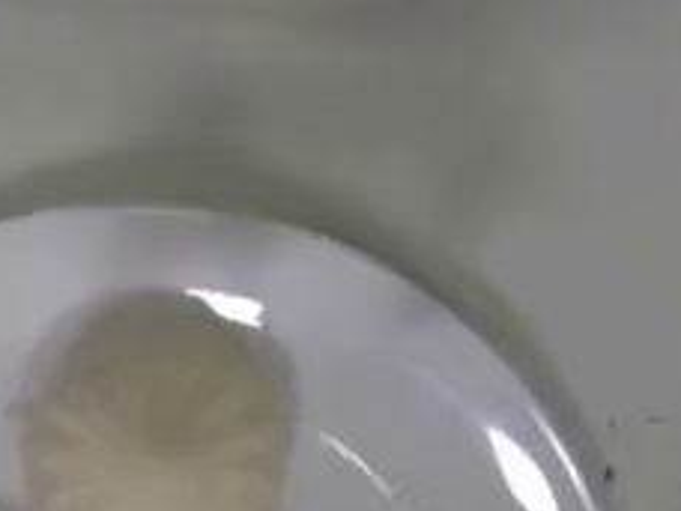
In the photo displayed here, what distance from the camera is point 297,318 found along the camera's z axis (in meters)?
0.307

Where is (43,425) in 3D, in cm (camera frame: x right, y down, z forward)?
(-9.1, 5.2, 28.9)

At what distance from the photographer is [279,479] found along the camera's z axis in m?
0.312

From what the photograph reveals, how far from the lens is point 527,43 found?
37.0cm

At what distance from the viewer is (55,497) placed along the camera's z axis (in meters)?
0.290

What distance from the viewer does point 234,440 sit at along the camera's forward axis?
0.308 metres

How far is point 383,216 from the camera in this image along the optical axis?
13.54 inches

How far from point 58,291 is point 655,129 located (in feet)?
0.729

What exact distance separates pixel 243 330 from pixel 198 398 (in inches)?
1.02

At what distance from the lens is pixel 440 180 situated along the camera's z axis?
1.155 feet

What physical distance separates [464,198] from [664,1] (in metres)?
0.108

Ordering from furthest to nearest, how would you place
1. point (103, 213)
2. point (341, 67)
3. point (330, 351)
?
point (341, 67)
point (330, 351)
point (103, 213)

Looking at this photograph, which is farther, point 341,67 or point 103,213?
point 341,67

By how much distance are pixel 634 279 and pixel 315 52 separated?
5.40 inches

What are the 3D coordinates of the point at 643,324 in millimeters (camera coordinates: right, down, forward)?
(102, 25, 367)

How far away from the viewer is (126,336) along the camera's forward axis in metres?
0.295

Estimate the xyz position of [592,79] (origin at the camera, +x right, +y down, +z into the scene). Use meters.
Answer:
(0.086, -0.062, 0.376)

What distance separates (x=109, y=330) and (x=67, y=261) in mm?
25

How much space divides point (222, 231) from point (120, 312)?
0.130 ft

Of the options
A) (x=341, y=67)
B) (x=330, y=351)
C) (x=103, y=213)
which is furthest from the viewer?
(x=341, y=67)

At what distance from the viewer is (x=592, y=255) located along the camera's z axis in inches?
14.38

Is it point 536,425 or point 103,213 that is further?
point 536,425

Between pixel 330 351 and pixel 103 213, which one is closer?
pixel 103 213
